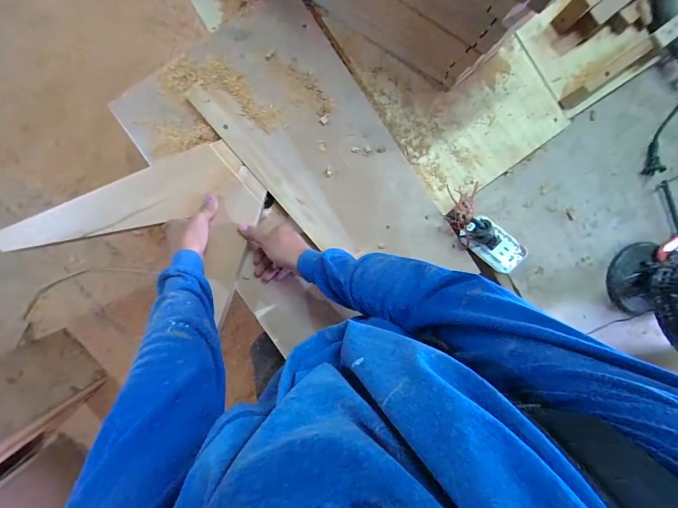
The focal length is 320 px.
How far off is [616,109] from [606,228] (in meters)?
0.23

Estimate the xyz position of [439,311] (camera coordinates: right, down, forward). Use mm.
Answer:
(113, 64, 365)

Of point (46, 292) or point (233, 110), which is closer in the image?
point (233, 110)

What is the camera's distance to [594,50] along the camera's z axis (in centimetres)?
62.2

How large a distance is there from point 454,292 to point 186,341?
331 mm

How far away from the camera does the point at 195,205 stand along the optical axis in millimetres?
580

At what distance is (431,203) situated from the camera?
0.61 m

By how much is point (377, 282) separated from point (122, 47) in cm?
145.8

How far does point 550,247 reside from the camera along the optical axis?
25.72 inches

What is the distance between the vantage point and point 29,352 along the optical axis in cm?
115.3

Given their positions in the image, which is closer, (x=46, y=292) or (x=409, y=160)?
(x=409, y=160)

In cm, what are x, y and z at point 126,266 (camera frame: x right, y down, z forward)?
(-87.9, 5.1, 134.6)

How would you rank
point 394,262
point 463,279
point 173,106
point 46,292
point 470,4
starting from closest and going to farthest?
point 463,279 → point 394,262 → point 470,4 → point 173,106 → point 46,292

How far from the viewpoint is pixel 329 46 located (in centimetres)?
58.7

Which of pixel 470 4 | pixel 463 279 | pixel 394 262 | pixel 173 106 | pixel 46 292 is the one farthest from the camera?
pixel 46 292

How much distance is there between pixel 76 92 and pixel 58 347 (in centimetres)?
96.7

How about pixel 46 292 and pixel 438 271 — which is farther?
pixel 46 292

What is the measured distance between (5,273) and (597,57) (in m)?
1.97

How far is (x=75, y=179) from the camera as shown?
4.205 ft

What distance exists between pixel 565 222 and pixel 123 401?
776mm

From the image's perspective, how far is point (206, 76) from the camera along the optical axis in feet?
1.95

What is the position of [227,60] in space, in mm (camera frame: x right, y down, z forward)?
(-204, -355, 595)

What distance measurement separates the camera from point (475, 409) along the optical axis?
175 millimetres
